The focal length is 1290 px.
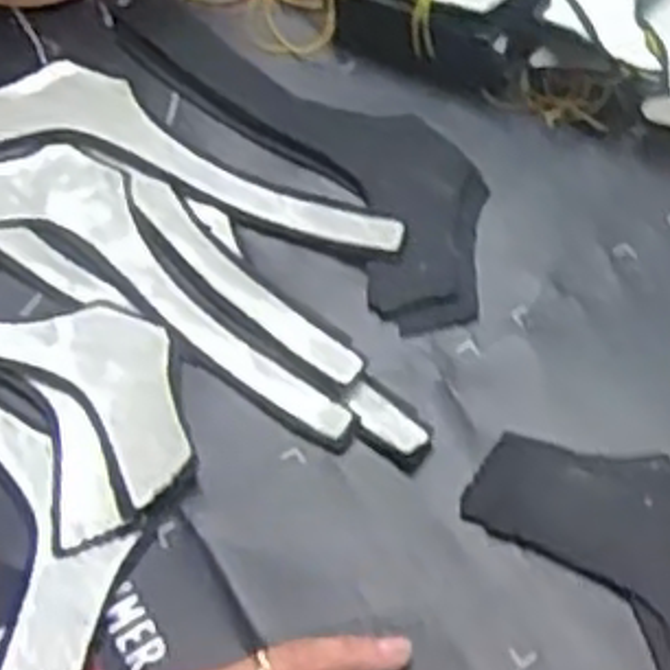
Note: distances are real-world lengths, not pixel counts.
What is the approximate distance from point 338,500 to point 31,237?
15.1 cm

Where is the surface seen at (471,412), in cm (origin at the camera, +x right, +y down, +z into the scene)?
(4.6, 2.6, 43.8)

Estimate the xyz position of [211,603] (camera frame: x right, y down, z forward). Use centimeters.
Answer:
(-3.8, 8.4, 41.7)

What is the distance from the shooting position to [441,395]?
44.2 cm

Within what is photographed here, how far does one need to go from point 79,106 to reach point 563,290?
19.9 cm

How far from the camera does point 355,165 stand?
48.0 cm

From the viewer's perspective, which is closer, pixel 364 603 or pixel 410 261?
pixel 364 603

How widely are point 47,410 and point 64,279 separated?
0.171ft

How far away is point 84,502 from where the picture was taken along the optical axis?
1.410 feet

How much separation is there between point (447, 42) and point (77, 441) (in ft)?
0.67

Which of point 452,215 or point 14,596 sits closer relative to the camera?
point 14,596

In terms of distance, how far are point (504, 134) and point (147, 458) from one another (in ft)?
0.59

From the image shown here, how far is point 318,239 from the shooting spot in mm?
470

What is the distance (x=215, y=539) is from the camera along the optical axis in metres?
0.42

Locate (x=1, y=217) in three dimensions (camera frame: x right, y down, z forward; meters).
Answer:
(-0.121, -0.043, 0.481)

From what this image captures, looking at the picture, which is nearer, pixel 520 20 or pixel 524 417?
pixel 524 417

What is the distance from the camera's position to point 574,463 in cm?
42.4

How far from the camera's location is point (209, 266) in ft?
1.54

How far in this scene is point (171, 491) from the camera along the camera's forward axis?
0.43m

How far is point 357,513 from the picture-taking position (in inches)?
16.76

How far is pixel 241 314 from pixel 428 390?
0.07 m
